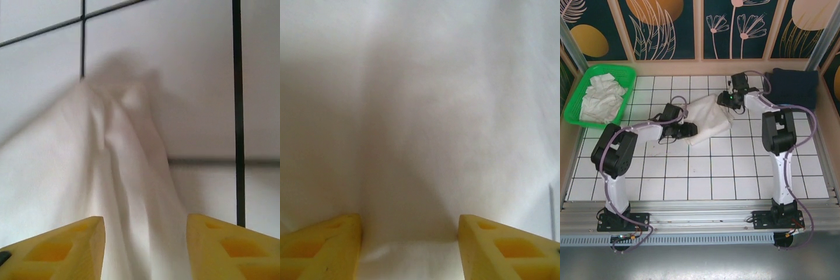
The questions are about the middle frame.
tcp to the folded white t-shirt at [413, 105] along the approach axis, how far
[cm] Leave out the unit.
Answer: 5.2
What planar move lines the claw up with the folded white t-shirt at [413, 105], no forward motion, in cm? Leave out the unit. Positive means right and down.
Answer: 0.2, -3.4
